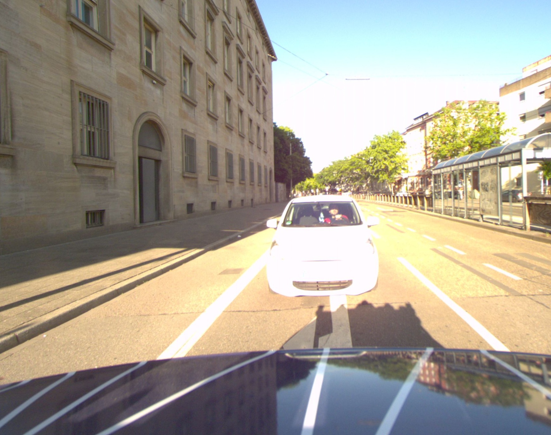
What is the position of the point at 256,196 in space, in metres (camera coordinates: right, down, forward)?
(-1.62, -2.22, 31.57)

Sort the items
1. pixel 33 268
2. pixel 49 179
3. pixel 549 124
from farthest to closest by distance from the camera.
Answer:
pixel 549 124 → pixel 49 179 → pixel 33 268

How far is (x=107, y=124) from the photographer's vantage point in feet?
36.6

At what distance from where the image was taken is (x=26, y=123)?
8595 millimetres

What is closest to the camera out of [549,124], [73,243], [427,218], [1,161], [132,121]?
[1,161]

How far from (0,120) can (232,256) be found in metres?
6.06

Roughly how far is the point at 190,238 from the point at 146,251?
91.3 inches

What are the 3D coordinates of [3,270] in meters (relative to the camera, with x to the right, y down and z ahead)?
(-5.42, 1.04, 7.40)

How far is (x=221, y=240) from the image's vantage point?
1111 centimetres

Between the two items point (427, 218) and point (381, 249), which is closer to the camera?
point (381, 249)

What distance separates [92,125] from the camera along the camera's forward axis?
437 inches

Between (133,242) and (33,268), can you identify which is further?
(133,242)

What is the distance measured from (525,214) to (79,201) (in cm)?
1355

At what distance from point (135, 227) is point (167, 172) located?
3409 millimetres

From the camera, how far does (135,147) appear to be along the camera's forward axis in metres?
12.7

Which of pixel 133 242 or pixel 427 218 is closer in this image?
pixel 133 242

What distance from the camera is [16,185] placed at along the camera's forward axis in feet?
27.6

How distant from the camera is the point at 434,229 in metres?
11.3

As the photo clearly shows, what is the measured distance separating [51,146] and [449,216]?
16459mm

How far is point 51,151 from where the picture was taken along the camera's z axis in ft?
30.5

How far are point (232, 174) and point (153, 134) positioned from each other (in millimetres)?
9875

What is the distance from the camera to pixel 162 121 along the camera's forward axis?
1452cm

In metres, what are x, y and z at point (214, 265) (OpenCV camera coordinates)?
(-1.39, 1.13, 7.87)
